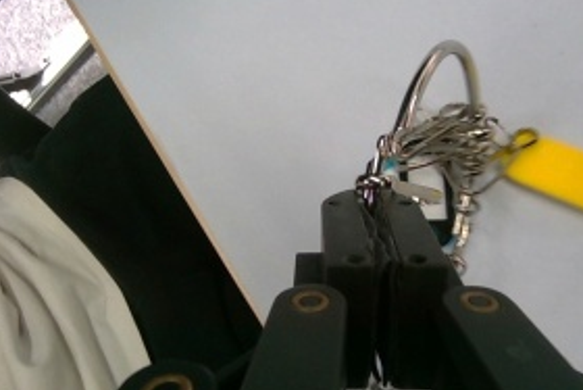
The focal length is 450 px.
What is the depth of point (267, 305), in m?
0.215
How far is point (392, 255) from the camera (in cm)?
8.6
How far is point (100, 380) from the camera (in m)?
0.304
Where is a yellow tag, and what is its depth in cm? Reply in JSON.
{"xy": [563, 172], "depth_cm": 17.3}
